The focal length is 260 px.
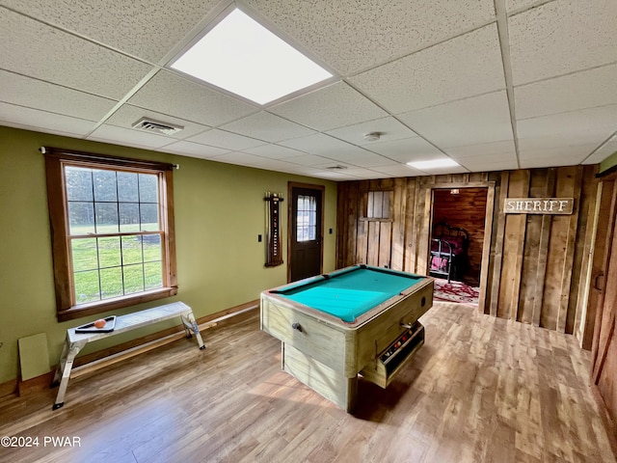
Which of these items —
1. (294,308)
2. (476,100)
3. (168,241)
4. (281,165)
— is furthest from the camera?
(281,165)

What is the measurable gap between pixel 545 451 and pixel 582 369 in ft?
5.27

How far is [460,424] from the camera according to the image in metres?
2.05

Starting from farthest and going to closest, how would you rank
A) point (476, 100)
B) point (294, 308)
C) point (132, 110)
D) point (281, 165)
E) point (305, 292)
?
1. point (281, 165)
2. point (305, 292)
3. point (294, 308)
4. point (132, 110)
5. point (476, 100)

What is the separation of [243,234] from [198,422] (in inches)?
102

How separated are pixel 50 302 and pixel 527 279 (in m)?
6.01

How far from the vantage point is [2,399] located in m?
2.26

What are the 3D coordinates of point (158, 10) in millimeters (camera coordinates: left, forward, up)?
(491, 844, 724)

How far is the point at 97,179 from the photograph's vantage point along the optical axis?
2785mm

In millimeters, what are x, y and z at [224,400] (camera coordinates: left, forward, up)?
(746, 2279, -1495)

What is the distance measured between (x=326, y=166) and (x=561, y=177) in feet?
10.8

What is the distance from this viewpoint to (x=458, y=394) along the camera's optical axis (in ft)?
7.89

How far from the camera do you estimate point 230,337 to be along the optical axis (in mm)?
3400

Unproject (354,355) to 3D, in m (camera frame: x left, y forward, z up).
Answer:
(-0.33, 1.84, -0.89)

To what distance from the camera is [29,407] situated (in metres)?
2.19

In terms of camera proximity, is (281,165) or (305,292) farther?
(281,165)

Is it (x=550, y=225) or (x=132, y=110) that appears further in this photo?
(x=550, y=225)

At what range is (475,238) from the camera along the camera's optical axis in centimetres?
691

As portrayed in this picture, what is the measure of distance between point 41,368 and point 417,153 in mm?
4396

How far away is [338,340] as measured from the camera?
1.90 metres

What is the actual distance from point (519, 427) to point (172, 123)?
3626mm

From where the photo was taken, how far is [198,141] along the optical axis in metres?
2.57

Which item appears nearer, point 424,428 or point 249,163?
point 424,428
